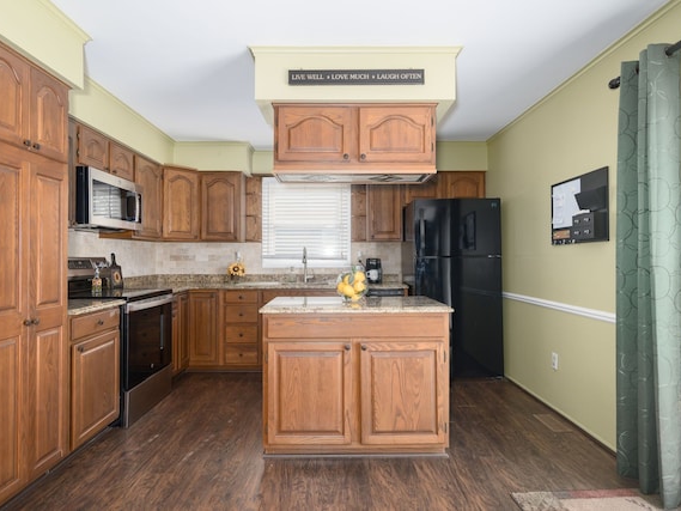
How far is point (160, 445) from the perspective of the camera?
8.99 ft

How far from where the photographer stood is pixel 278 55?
2.73 meters

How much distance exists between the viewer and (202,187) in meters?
4.71

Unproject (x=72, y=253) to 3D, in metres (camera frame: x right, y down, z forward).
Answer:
(-2.08, -0.02, 3.32)

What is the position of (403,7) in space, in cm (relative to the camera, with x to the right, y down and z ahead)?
(33, -130, 228)

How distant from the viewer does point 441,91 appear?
109 inches

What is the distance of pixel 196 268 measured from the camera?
5.03m

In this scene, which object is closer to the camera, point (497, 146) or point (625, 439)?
point (625, 439)

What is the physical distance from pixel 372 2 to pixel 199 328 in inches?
134

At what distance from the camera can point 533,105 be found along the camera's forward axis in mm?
3620

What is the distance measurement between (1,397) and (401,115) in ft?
8.79

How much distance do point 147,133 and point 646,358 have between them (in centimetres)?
419

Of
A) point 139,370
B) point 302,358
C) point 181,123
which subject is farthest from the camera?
point 181,123

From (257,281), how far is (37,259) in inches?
115

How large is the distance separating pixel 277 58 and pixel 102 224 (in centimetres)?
170

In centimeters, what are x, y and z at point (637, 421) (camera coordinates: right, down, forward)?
(155, 87, 230)

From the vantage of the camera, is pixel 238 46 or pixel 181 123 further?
pixel 181 123

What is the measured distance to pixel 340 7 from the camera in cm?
227

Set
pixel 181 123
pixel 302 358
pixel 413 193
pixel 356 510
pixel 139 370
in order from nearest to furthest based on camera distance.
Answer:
pixel 356 510
pixel 302 358
pixel 139 370
pixel 181 123
pixel 413 193

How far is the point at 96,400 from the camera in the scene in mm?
2711

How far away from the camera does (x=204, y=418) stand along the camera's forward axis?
10.5ft

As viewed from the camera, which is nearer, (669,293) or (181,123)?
(669,293)

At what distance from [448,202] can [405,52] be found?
171 centimetres
